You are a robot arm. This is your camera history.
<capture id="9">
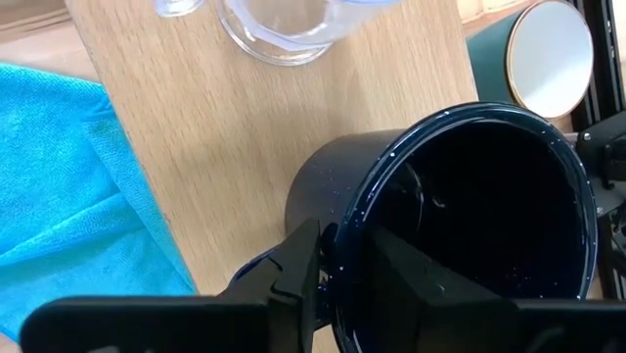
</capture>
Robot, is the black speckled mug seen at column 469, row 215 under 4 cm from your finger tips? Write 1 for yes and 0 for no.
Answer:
0
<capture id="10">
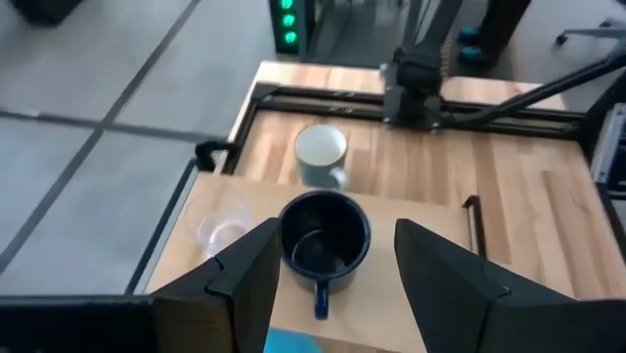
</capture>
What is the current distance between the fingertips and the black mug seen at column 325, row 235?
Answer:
30.9 cm
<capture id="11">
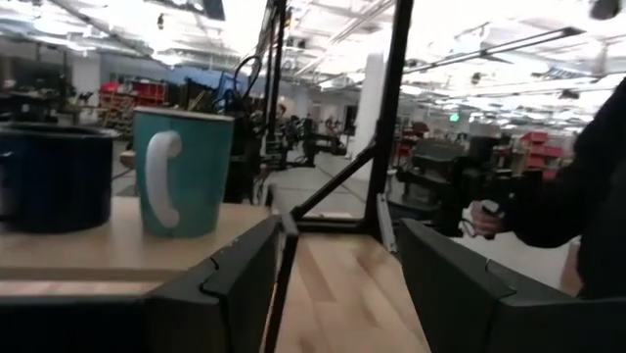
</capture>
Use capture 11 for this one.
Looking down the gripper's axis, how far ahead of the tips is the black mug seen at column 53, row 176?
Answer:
15.5 cm
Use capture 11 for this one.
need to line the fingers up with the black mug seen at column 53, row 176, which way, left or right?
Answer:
left
